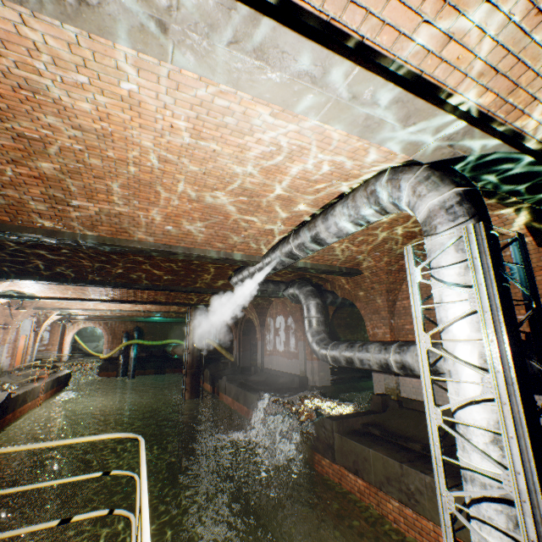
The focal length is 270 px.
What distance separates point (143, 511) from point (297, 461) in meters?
7.82

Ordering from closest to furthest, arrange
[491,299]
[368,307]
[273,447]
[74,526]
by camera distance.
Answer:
[491,299]
[368,307]
[273,447]
[74,526]

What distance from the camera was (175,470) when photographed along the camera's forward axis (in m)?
16.0

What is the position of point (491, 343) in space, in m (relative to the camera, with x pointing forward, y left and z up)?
(2.17, -1.77, -0.58)

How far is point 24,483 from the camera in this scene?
1363 cm

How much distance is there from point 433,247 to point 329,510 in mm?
7750

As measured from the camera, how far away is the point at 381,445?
243 inches

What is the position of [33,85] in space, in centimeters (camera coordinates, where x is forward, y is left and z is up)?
(251, 220, 172)

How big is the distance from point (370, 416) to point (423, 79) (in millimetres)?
7974

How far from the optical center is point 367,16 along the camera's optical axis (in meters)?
1.83

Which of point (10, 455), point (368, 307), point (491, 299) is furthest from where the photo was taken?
point (10, 455)

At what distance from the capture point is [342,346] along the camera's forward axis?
6609mm

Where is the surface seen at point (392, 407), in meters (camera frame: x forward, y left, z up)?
(7.86, -3.53, -3.97)

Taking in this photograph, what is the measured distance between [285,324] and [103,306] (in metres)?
12.1

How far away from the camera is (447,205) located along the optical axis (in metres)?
2.72

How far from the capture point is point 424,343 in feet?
8.71

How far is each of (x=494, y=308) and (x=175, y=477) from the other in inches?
734

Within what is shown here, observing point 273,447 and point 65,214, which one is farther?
point 273,447

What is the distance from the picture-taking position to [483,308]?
2.25m

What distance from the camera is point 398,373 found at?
5.31m

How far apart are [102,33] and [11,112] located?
2.06 m

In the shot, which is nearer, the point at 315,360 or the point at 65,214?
the point at 65,214

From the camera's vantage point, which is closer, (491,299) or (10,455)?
(491,299)
